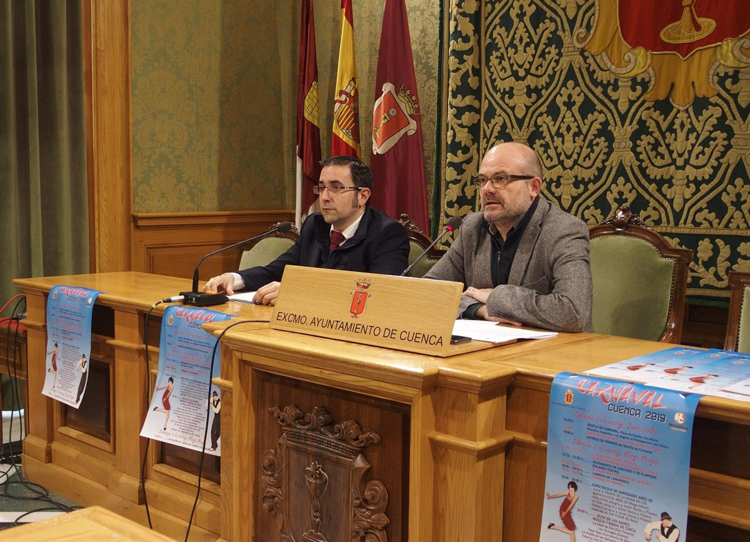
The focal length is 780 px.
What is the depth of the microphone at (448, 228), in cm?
223.4
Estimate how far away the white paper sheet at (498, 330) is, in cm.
196.7
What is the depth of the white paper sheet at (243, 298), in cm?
261.0
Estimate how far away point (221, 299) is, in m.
2.400
